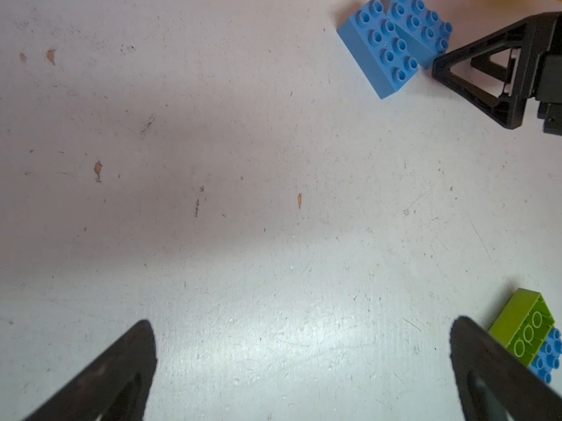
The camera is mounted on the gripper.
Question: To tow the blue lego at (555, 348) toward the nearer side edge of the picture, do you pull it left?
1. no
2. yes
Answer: 1

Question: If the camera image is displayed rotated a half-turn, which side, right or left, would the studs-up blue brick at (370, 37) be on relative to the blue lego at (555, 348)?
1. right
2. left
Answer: 1

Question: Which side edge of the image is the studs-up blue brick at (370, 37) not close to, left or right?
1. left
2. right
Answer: 1

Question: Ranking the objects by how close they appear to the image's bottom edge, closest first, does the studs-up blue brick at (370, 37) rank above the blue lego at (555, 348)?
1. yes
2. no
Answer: 2

